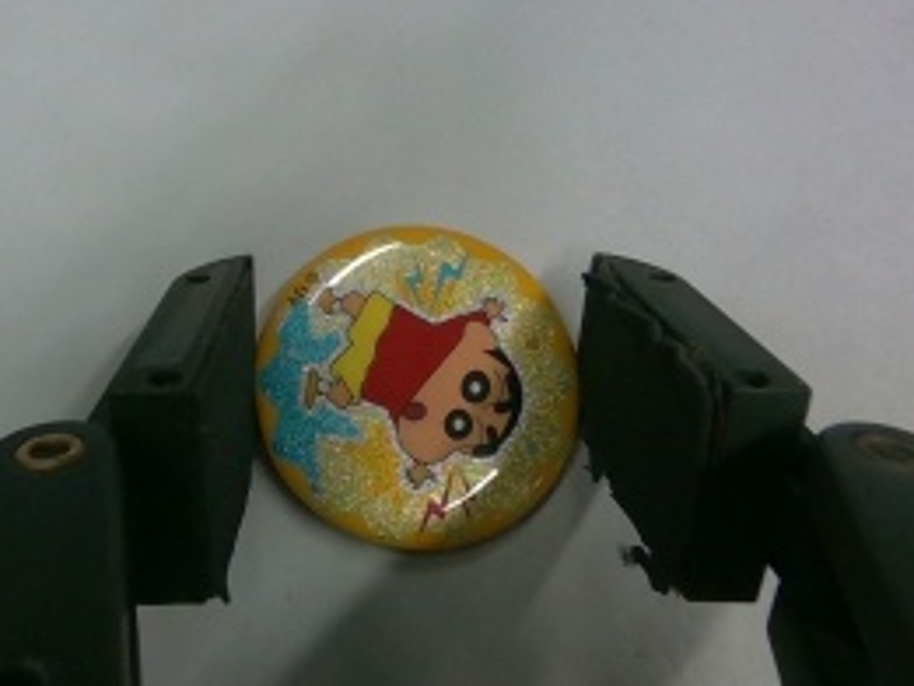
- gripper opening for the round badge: 38 millimetres.
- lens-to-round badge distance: 92 millimetres.
